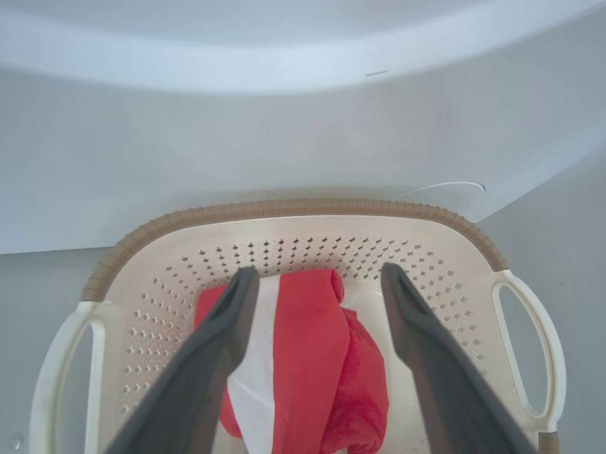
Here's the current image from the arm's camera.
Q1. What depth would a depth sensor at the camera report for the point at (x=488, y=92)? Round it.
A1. 0.17m

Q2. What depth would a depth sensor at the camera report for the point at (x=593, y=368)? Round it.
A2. 0.38m

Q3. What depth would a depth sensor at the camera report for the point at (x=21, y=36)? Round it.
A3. 0.15m

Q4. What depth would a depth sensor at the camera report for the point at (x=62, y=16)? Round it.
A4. 0.14m

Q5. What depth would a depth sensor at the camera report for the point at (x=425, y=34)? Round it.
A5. 0.15m

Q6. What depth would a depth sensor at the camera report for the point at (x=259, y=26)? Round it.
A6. 0.15m

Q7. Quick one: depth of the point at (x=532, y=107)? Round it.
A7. 0.17m

